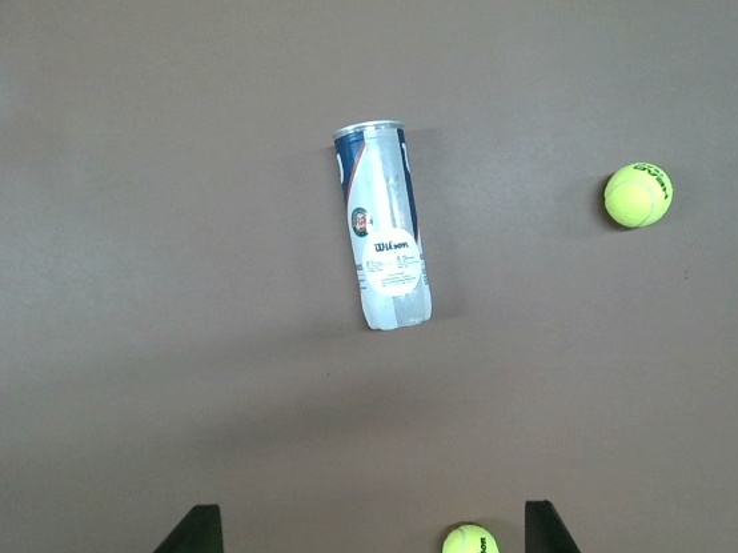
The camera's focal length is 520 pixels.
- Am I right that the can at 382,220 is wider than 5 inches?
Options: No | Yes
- No
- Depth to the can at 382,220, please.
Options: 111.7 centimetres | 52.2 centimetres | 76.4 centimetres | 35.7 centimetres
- 52.2 centimetres
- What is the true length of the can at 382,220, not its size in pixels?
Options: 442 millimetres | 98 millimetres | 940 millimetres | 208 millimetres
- 208 millimetres
